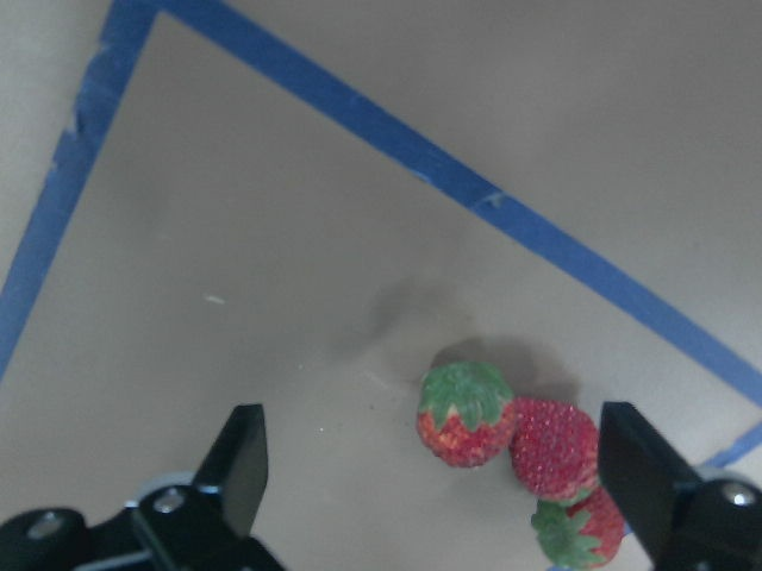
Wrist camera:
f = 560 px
1. How far should the jaws open to grab the strawberry at (467,411)? Report lengths in centimeters. Roughly is fine. Don't use digits.
Three centimetres.
